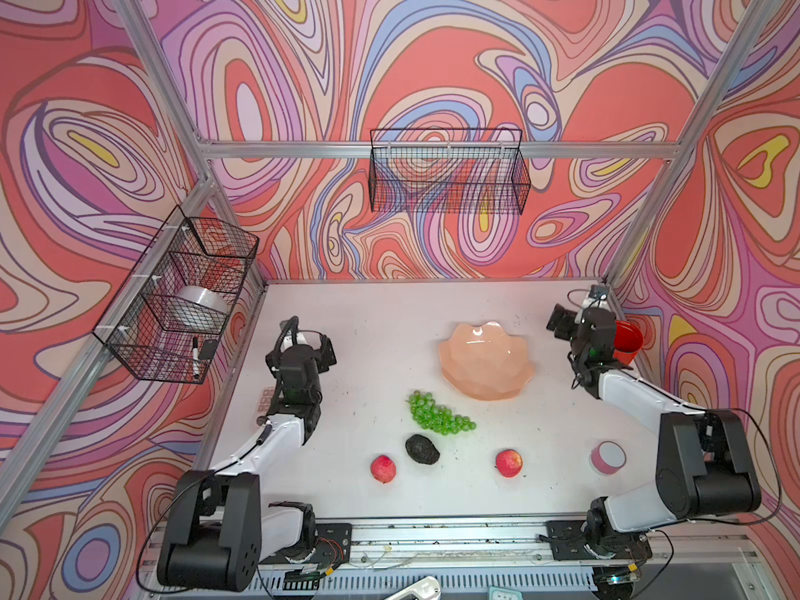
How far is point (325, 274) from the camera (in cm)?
125.2
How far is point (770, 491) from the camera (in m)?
0.706
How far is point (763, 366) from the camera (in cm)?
71.1
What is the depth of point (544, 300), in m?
1.202
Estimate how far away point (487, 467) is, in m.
0.854
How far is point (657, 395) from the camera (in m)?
0.550
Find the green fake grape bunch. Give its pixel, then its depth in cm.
(425, 411), 87.8 cm
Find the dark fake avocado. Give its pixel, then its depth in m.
(418, 446), 0.828 m
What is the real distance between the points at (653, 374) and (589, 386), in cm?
52.0
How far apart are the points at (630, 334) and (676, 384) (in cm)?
19.3
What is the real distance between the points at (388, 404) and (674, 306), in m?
0.799
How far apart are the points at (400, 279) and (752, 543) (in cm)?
108.9
